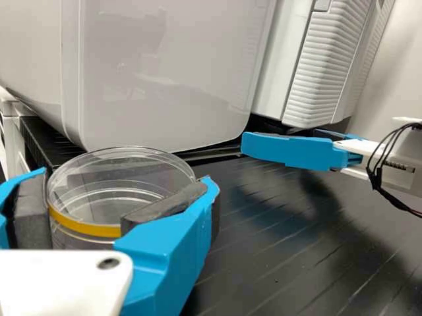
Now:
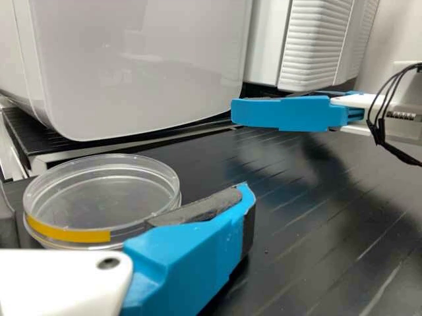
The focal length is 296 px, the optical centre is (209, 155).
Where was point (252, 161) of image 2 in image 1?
[258, 191]
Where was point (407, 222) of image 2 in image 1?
[396, 262]
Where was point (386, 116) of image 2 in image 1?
[383, 164]
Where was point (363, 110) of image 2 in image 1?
[362, 156]
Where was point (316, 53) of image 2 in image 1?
[320, 94]
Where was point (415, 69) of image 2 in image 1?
[412, 127]
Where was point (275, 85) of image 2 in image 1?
[280, 119]
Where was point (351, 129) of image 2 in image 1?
[350, 172]
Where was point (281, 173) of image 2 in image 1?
[285, 206]
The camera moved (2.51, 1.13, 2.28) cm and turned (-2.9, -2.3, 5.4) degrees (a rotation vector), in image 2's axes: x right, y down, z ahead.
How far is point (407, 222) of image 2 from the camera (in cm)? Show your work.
In image 1: (396, 262)
Lens distortion: small
Corrected for the turn = (396, 262) rotated by (2.9, 2.3, -5.4) degrees = (419, 229)
Parallax in x = 419 − 407 = 12 px
Pixels from centre = 419 − 209 = 210 px
Depth = (focal length × move right − pixels from centre × move ahead) / parallax = (296 × 2.51 − 210 × 2.28) / 12 = (742.96 − 478.8) / 12 = 264.16 / 12 = 22.0 cm
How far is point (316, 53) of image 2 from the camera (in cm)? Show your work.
In image 1: (320, 94)
Lens distortion: small
Corrected for the turn = (320, 94) rotated by (2.9, 2.3, -5.4) degrees = (328, 66)
Parallax in y = 66 − 53 = 13 px
Pixels from centre = 66 − 155 = -89 px
Depth = (focal length × move down − pixels from centre × move ahead) / parallax = (296 × 1.13 − (-89) × 2.28) / 13 = (334.48 − (-202.92)) / 13 = 537.4 / 13 = 41.3 cm
